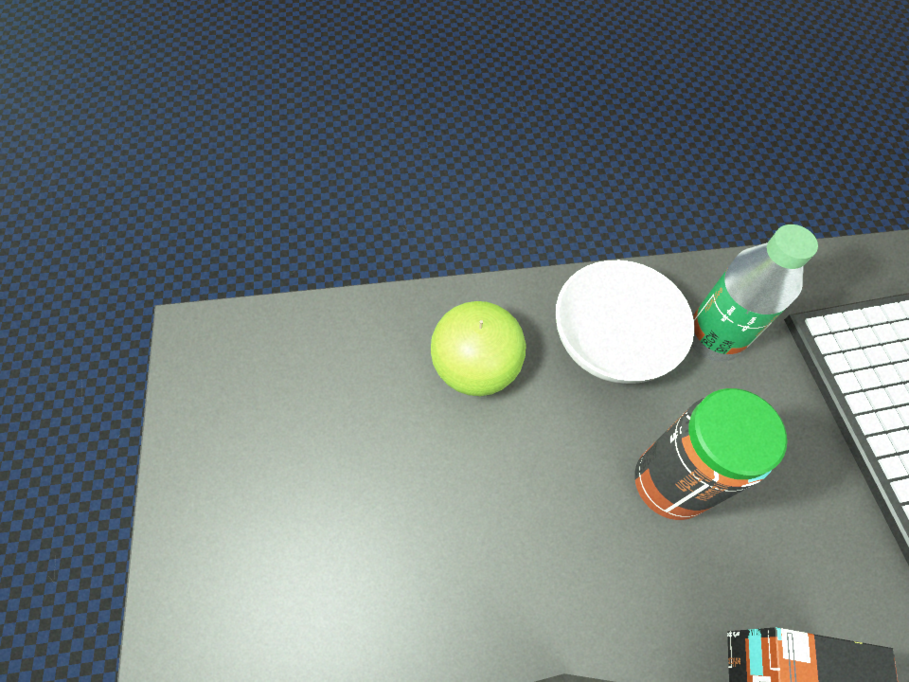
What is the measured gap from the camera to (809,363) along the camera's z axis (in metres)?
0.553

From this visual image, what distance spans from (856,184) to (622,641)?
1776 millimetres

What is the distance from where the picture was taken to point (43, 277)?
5.113 ft

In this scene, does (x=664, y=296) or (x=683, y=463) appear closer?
(x=683, y=463)

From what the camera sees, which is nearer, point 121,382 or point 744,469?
point 744,469

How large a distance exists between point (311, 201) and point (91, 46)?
0.968 meters

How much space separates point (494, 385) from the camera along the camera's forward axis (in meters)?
0.496

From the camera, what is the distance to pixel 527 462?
513mm

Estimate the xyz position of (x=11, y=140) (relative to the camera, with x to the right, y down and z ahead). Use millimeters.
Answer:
(-1264, -572, 1762)

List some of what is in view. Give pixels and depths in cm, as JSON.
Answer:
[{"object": "bowl", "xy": [624, 321], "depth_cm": 57.1}]

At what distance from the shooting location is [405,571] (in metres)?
0.472

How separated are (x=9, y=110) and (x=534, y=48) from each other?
1595 mm

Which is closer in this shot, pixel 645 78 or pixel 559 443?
pixel 559 443

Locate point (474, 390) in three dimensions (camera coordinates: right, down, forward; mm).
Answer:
(16, 40, 499)

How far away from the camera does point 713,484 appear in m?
0.397

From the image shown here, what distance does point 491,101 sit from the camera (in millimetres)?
1869

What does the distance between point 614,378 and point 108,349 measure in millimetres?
1362

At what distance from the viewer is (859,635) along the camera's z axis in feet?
1.504
